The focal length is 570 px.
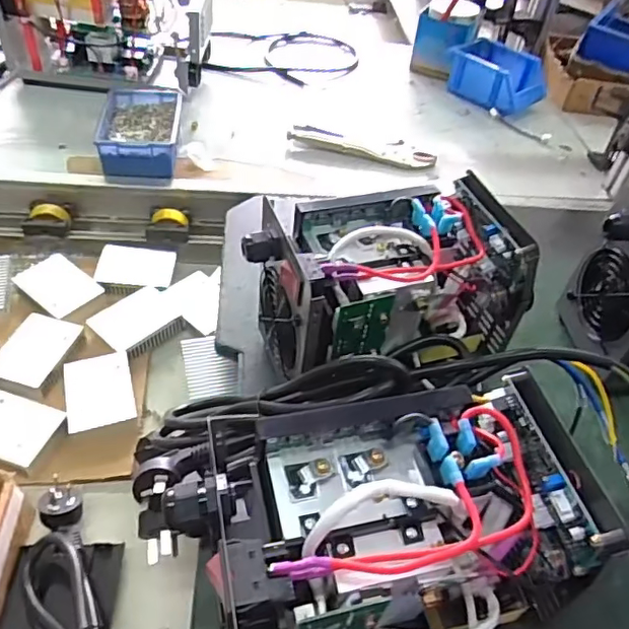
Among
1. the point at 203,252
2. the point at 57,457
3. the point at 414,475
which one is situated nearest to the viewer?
the point at 414,475

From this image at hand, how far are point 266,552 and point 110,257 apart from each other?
0.523m

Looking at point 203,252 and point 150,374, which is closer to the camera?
point 150,374

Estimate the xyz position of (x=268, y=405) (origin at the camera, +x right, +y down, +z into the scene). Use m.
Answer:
(-0.036, 0.071, 0.439)

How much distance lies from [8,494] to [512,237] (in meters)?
0.459

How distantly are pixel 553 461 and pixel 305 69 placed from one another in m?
0.893

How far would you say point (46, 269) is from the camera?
67.2 cm

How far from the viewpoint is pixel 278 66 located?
1.027 m

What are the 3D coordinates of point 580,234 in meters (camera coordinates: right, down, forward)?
(0.359, -0.107, 0.762)

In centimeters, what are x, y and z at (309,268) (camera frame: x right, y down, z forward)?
(-0.3, -3.3, 39.9)

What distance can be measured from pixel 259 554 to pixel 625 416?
0.389 metres

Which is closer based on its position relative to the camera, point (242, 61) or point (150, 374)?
point (150, 374)

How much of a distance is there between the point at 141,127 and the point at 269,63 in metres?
0.364

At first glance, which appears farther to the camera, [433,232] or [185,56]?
[185,56]

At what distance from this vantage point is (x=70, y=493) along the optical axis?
1.599 ft

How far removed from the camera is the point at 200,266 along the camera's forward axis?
2.395 ft

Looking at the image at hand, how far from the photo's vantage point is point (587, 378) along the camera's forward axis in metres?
0.459

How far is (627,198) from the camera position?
0.507 meters

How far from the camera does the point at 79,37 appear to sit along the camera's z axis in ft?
2.797

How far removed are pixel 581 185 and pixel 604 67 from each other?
0.860 feet

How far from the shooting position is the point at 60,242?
705 millimetres

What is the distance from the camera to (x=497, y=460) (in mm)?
302

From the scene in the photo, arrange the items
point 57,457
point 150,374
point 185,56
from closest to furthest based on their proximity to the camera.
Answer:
point 57,457 < point 150,374 < point 185,56
